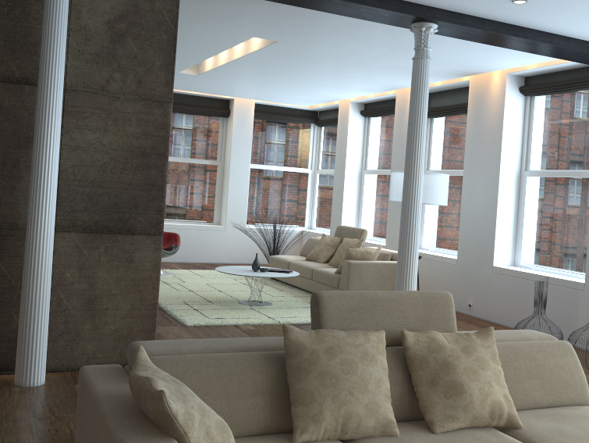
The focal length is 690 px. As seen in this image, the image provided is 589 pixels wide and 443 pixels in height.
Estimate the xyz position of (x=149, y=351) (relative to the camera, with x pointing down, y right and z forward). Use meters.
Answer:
(0.54, -0.61, 2.94)

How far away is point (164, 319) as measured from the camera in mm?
7185

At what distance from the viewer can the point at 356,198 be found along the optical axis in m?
11.9

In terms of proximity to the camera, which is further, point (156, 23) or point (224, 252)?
point (224, 252)

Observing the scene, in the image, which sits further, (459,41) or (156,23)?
(459,41)

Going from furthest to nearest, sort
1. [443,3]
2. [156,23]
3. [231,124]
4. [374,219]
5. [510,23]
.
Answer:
[231,124] > [374,219] > [510,23] > [443,3] > [156,23]

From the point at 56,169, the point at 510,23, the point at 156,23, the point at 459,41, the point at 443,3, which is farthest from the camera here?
the point at 459,41

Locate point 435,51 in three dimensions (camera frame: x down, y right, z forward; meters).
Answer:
(-1.81, 1.51, 7.31)

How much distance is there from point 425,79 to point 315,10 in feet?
3.77

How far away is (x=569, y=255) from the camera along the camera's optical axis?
302 inches

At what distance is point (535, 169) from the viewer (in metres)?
8.25

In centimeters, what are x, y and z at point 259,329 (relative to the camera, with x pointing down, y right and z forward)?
(108, -35, 699)

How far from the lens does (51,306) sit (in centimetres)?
496

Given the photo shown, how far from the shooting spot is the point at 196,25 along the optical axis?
6.91 m

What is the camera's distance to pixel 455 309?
895cm

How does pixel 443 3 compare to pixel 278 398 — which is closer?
pixel 278 398

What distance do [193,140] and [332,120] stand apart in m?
2.58

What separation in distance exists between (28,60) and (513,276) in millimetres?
5715

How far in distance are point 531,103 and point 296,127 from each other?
587cm

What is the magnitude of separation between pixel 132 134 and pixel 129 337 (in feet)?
4.91

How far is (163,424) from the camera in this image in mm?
2258

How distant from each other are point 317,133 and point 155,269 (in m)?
8.73

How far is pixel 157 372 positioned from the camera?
8.31ft
